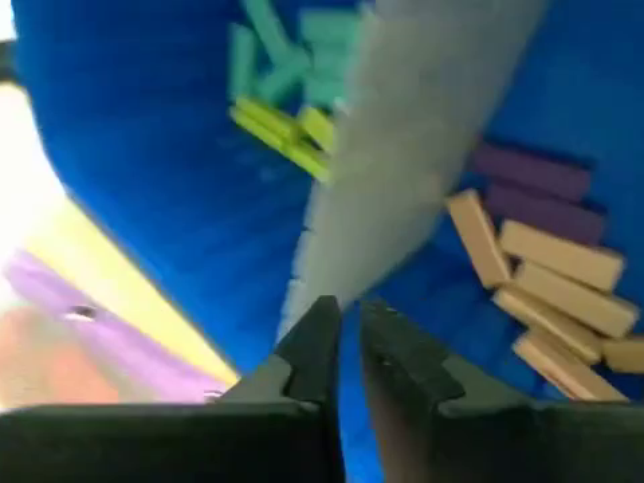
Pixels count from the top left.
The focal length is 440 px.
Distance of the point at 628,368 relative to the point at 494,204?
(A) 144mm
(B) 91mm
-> (A)
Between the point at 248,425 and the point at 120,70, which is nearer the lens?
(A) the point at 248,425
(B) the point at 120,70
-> (A)
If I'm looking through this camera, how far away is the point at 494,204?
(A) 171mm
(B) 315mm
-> (B)
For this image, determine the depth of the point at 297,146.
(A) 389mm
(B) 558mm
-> (A)
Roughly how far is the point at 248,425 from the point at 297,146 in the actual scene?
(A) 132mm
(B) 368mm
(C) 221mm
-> (B)
